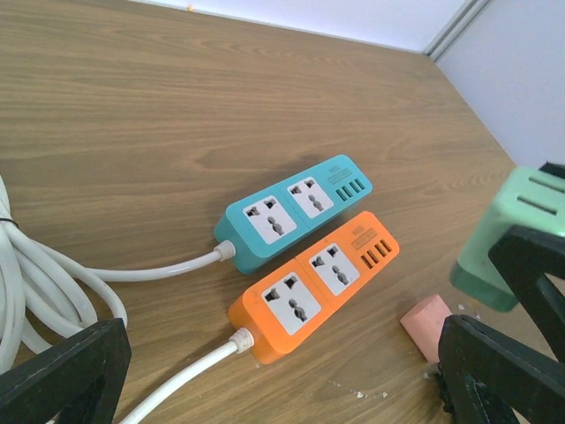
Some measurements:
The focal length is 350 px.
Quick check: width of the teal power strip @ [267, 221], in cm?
I'd say 4.9 cm.
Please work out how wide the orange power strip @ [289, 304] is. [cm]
Maybe 4.8 cm.
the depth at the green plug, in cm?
The camera is 12.4 cm from the green plug.
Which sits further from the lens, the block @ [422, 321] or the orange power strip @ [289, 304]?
The block is the more distant one.
